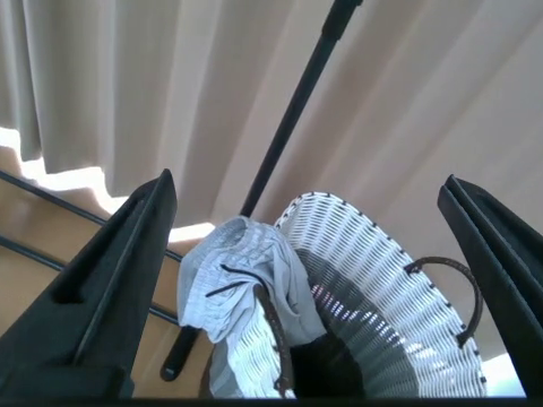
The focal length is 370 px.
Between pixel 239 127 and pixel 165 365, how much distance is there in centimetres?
53.2

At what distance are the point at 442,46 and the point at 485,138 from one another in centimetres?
20.3

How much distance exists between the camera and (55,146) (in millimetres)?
934

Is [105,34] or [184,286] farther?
[105,34]

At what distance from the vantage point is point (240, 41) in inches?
26.49

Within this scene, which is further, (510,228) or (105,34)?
(105,34)

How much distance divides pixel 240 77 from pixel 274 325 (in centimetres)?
50.0

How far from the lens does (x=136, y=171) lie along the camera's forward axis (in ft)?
3.125

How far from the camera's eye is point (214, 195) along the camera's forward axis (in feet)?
3.231

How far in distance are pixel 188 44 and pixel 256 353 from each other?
1.818 ft

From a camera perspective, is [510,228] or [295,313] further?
[295,313]

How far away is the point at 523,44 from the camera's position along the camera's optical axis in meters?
0.559

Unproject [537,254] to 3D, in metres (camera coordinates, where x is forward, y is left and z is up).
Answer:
(0.114, -0.085, -0.016)

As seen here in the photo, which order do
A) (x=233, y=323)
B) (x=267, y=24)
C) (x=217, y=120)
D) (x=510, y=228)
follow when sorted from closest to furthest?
(x=510, y=228)
(x=233, y=323)
(x=267, y=24)
(x=217, y=120)

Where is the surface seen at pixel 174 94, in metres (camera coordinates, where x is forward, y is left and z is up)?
(0.775, 0.199, 0.226)

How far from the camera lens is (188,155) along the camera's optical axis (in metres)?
0.901

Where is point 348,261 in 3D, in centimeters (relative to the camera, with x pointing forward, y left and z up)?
(73.5, -15.5, -11.6)

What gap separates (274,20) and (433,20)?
0.257m

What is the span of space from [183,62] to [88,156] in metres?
0.403

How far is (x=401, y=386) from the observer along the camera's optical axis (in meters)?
0.646

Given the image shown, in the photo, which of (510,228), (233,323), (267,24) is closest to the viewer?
(510,228)

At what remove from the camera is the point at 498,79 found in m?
0.602

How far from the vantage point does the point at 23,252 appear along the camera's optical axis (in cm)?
83.9
